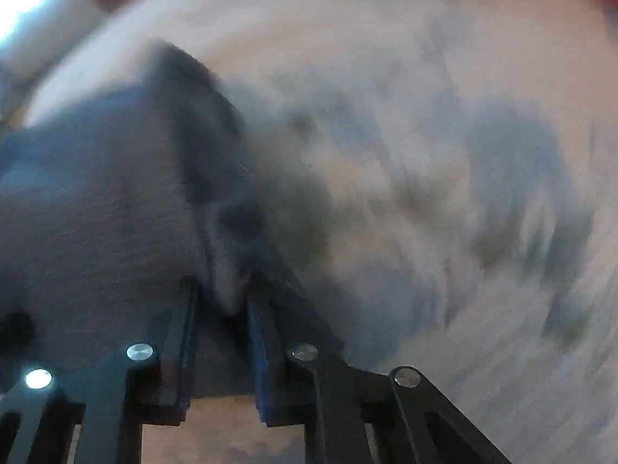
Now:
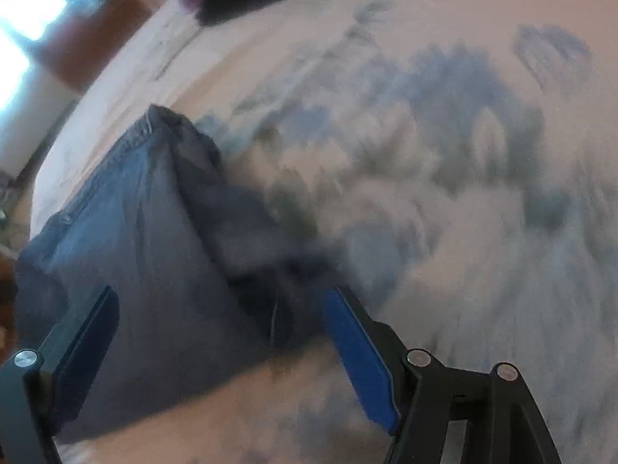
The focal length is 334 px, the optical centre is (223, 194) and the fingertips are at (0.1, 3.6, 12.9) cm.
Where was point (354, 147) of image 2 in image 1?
[396, 175]
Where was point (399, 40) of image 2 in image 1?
[469, 74]
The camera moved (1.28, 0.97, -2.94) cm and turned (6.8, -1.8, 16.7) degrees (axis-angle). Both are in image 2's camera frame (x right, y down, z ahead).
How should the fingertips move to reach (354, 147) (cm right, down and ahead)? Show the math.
In image 1: (396, 175)
Lens distortion: too large to triangulate
Estimated depth ~ 18.2 cm
Right of the camera ~ 7.6 cm
Down from the camera ~ -2.7 cm
Offset = (right, down, depth) - fingertips = (7.6, -2.7, 18.2) - (0.1, 3.6, 12.9) = (7.5, -6.3, 5.3) cm
Between the fingers? no
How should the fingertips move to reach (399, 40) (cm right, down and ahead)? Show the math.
In image 1: (469, 74)
Lens distortion: too large to triangulate
Estimated depth ~ 19.8 cm
Right of the camera ~ 12.6 cm
Down from the camera ~ -11.1 cm
Offset = (right, down, depth) - fingertips = (12.6, -11.1, 19.8) - (0.1, 3.6, 12.9) = (12.5, -14.7, 6.9) cm
Between the fingers? no
